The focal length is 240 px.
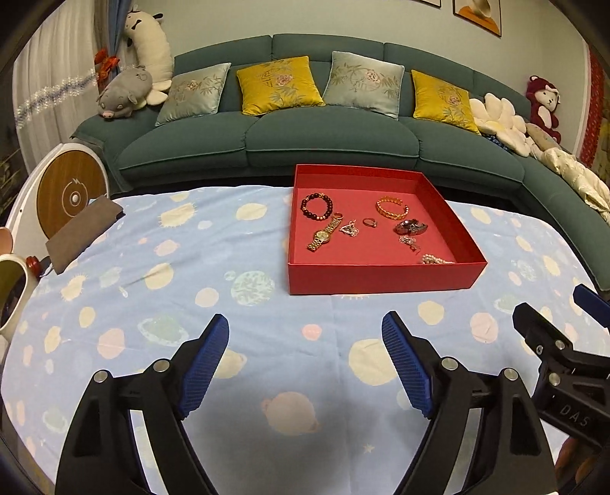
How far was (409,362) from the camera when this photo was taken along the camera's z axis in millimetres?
80

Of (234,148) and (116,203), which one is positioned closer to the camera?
(116,203)

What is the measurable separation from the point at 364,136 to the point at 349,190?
54.3 cm

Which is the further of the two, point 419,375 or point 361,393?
point 361,393

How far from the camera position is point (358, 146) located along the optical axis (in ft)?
2.692

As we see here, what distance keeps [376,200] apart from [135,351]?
1.399ft

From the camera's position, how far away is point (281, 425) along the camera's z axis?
0.160 meters

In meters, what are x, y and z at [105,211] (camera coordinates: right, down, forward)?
(-0.437, -0.097, 0.370)

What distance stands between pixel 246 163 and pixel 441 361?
972 millimetres

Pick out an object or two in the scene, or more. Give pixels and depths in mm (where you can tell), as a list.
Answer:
- dark clip (412,227): 332 mm
- gold bangle (392,207)
- mug (11,289)
- small ring (369,222)
- gold watch (323,236): 319 mm
- shallow red tray (381,280): 240 mm

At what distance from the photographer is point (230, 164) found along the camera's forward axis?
2.905 ft

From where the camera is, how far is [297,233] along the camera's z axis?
1.083ft

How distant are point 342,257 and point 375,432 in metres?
0.208

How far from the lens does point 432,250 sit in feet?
1.025

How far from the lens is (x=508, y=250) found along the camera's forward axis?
0.314 meters

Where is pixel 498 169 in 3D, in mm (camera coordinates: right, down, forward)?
(921, -415, 793)

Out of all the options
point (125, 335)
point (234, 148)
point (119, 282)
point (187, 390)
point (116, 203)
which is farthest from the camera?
point (234, 148)

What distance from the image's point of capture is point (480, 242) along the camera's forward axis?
327 millimetres
